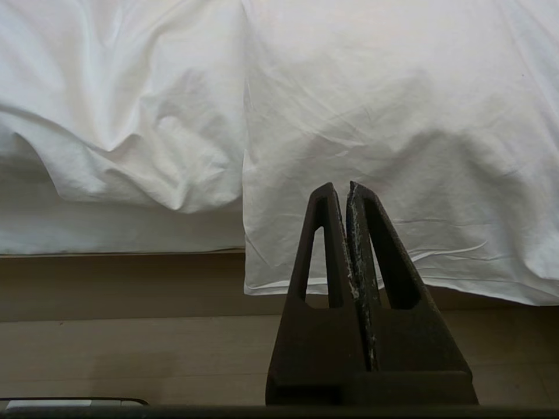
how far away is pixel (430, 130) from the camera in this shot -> 29.4 cm.
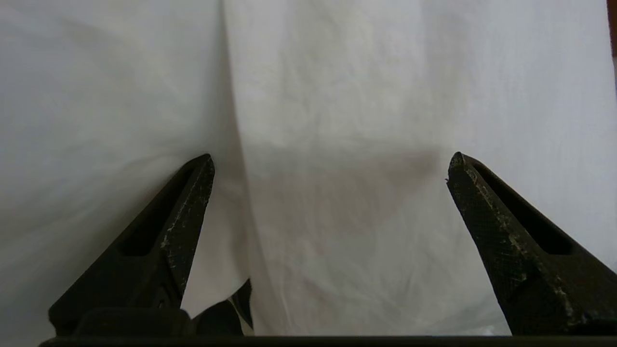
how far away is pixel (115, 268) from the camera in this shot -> 6.9 cm.
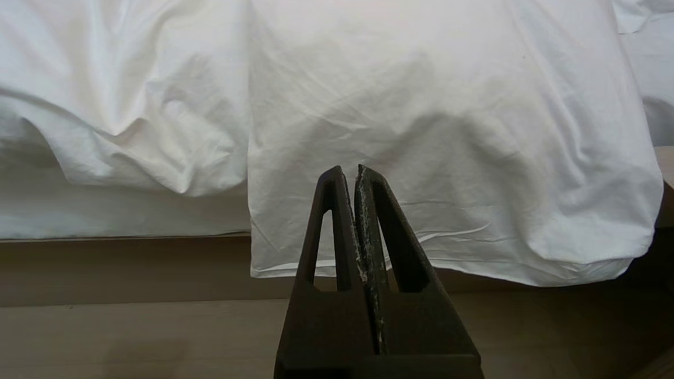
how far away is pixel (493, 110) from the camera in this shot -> 31.6 cm.
